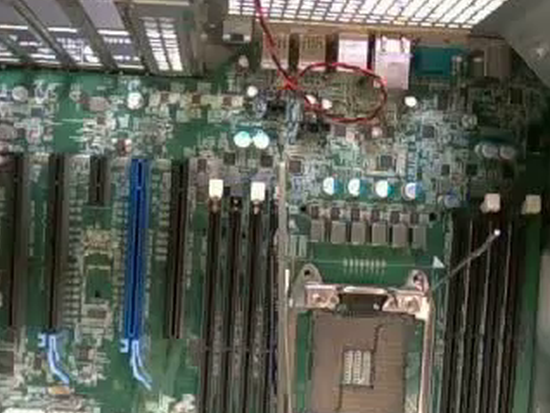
What depth would a depth sensor at the camera report for the spot at pixel (547, 192) (millimeters)? Number only.
Answer:
360
How far is the spot at pixel (448, 225) from where the picture was taken (millimeters)? Number only.
Answer:
356
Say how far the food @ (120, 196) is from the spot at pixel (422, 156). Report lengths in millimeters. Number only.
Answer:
can't see any food
